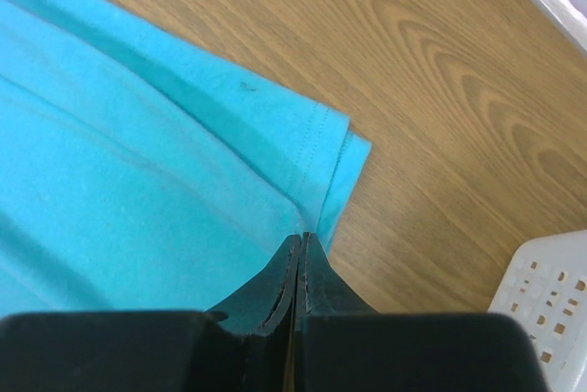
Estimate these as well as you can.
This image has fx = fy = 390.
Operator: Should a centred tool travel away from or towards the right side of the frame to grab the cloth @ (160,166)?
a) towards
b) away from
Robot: b)
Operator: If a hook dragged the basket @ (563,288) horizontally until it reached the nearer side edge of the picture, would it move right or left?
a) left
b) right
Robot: b)
